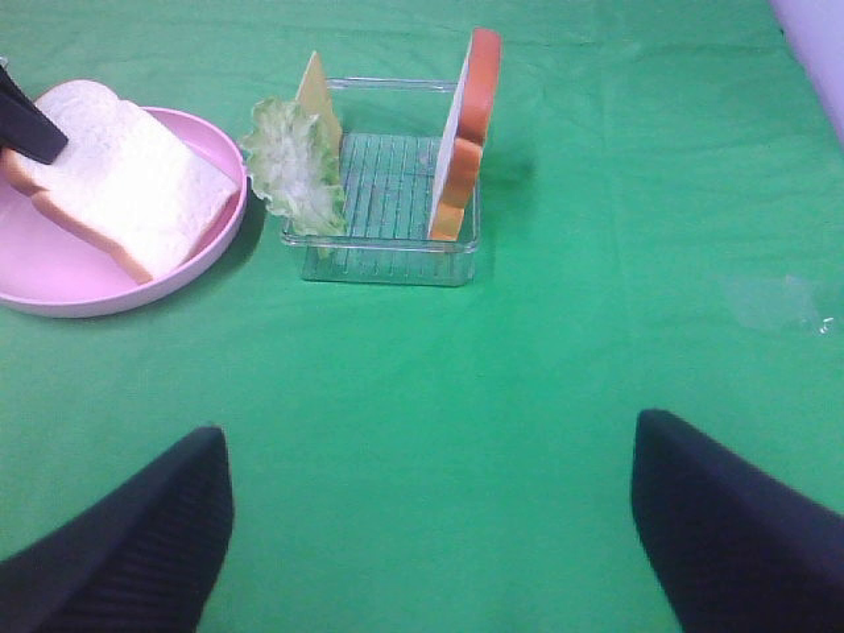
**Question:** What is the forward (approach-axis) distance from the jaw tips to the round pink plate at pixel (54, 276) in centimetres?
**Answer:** Approximately 33.9 centimeters

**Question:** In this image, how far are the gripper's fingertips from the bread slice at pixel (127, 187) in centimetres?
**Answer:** Approximately 41.6 centimeters

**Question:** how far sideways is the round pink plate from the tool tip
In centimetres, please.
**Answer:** 24.8 centimeters to the left

